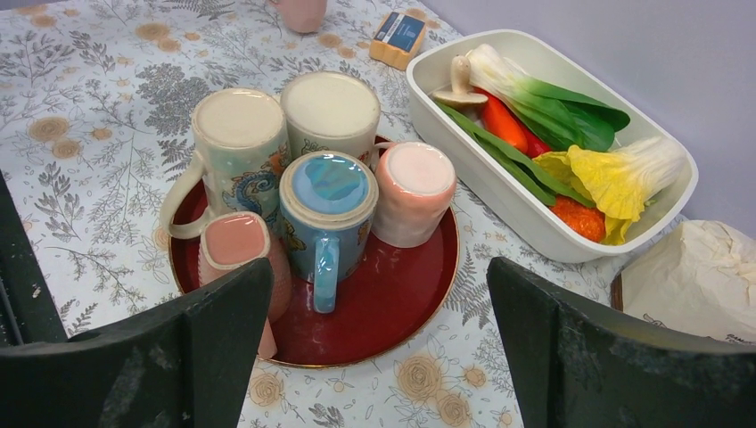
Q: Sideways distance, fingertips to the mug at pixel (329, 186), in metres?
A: It comes to 0.044 metres left.
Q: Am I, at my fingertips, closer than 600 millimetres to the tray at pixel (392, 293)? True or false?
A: True
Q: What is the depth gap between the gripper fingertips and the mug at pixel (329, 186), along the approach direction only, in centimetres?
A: About 15.0 centimetres, forward only.
